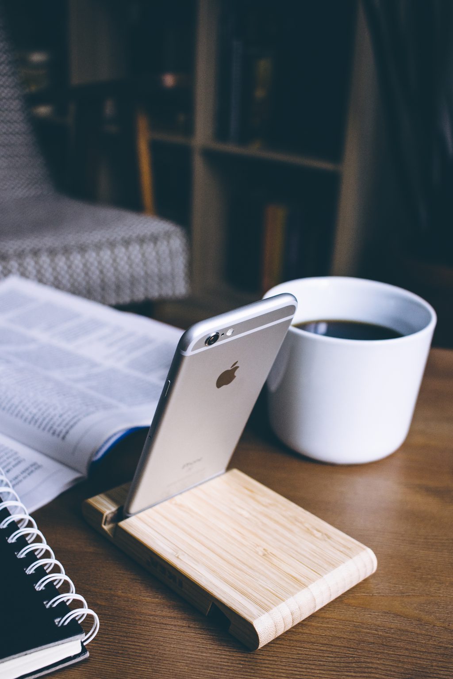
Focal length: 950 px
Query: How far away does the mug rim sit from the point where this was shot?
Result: about 0.546m
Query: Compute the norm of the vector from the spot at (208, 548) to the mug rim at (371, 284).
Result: about 0.199m
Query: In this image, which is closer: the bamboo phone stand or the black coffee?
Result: the bamboo phone stand
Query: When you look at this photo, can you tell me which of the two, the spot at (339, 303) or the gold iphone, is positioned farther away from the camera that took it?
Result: the spot at (339, 303)
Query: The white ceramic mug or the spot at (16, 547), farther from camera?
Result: the white ceramic mug
